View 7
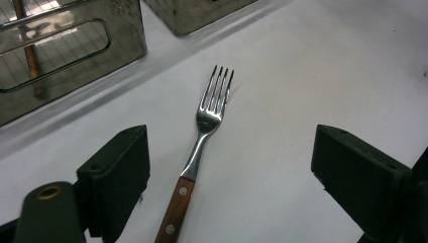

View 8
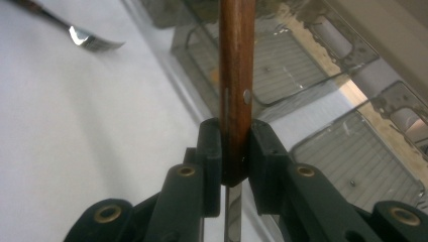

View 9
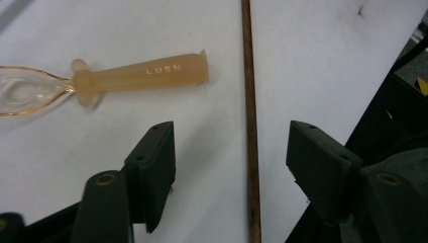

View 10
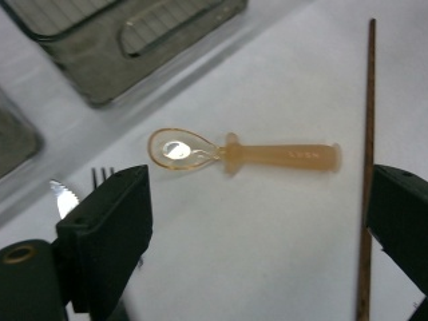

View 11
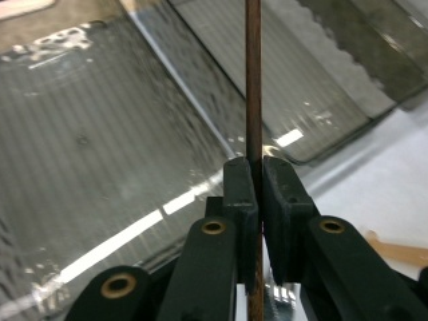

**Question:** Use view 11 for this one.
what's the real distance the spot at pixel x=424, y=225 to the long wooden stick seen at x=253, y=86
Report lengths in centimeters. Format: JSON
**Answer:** {"answer_cm": 26.1}

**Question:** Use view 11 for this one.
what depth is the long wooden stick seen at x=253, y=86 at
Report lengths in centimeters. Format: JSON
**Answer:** {"answer_cm": 8.9}

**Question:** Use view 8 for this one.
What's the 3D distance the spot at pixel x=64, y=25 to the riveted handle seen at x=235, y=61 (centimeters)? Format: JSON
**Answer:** {"answer_cm": 27.1}

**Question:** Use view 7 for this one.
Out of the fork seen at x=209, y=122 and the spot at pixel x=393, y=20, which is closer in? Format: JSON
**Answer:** {"answer": "fork seen at x=209, y=122"}

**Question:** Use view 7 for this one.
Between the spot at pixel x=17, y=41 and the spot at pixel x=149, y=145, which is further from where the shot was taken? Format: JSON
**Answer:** {"answer": "spot at pixel x=149, y=145"}

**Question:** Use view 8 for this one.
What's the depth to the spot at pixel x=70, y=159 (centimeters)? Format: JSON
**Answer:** {"answer_cm": 18.7}

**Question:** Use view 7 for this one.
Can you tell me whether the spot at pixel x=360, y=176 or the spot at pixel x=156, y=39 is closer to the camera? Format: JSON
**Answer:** {"answer": "spot at pixel x=360, y=176"}

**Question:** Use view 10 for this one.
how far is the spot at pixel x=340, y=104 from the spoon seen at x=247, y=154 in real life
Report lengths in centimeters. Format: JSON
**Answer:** {"answer_cm": 8.9}

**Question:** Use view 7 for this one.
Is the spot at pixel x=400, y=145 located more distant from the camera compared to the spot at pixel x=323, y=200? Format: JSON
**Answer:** {"answer": true}

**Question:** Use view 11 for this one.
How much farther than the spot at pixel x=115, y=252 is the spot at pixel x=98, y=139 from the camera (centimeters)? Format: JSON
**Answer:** {"answer_cm": 3.8}

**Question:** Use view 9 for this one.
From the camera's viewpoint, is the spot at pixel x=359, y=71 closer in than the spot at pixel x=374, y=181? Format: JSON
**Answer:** {"answer": false}

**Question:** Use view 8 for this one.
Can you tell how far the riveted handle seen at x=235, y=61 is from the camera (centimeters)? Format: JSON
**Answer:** {"answer_cm": 7.2}

